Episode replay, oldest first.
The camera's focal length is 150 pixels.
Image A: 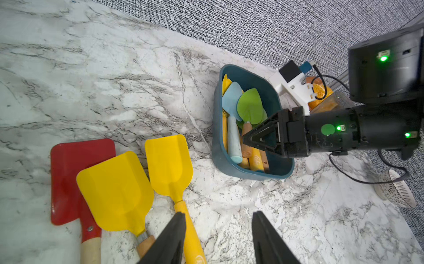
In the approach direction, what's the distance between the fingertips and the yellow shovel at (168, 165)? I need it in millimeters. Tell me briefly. Roughly 121mm.
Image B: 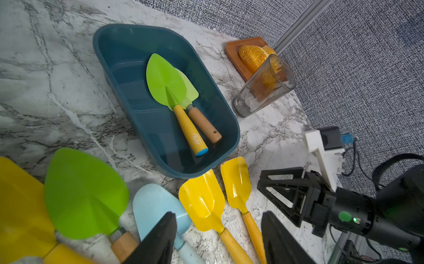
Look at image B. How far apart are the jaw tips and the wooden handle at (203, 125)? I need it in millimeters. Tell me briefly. Around 202mm, I'd say.
